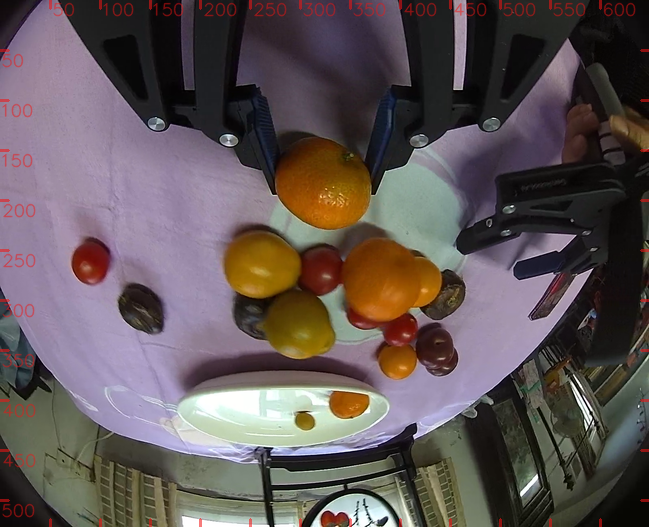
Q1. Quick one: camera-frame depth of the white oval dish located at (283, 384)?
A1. About 17.6cm.

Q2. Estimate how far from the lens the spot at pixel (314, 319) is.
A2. About 12.7cm.

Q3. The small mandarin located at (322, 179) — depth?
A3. About 9.0cm.

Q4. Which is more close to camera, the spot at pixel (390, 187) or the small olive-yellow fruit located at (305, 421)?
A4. The spot at pixel (390, 187).

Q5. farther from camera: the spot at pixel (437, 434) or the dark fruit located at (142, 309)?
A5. The spot at pixel (437, 434).

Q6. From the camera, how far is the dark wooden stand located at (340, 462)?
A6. About 40.6cm.

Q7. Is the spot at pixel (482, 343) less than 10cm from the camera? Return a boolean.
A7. False

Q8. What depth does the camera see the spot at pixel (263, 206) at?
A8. About 13.3cm.

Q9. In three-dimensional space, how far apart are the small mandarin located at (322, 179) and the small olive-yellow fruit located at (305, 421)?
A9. About 31.7cm.

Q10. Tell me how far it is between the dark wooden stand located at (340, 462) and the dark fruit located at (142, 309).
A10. About 53.1cm.

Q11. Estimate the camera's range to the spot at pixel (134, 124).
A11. About 9.1cm.

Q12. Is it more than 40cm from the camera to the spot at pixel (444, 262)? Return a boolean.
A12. False

